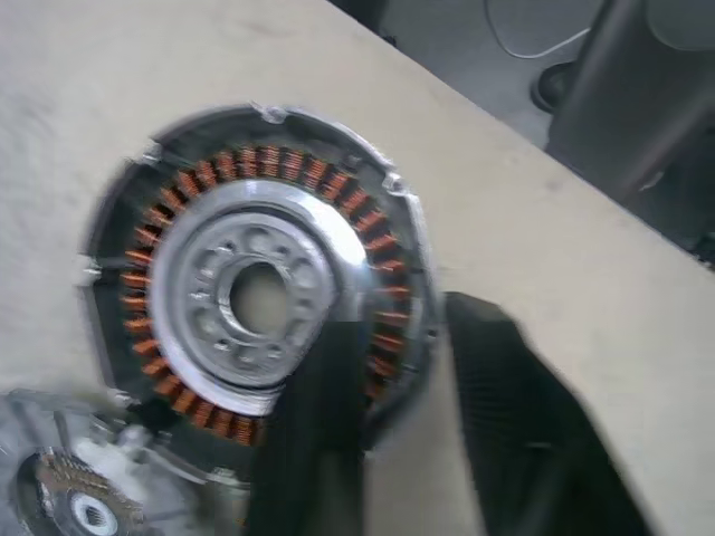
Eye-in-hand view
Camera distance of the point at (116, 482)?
4.1 inches.

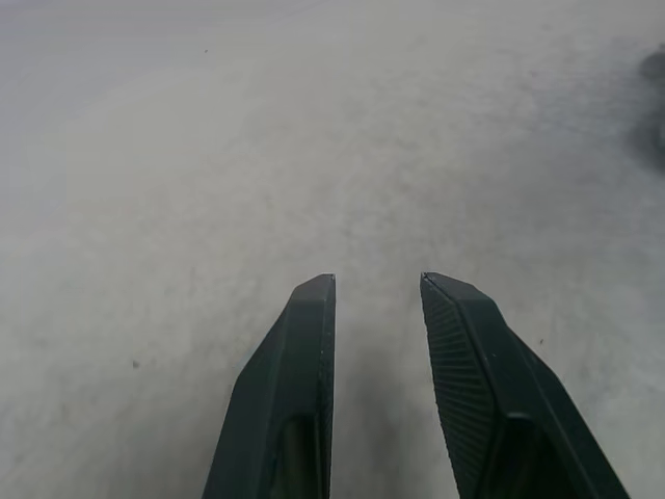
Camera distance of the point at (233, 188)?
7.2 inches.

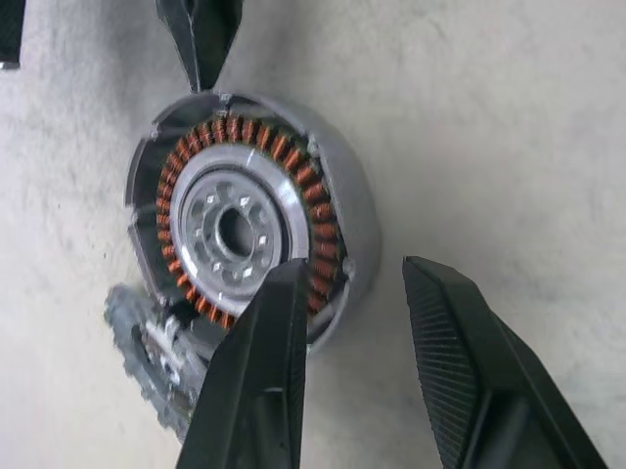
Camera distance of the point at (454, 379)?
2.7 inches.

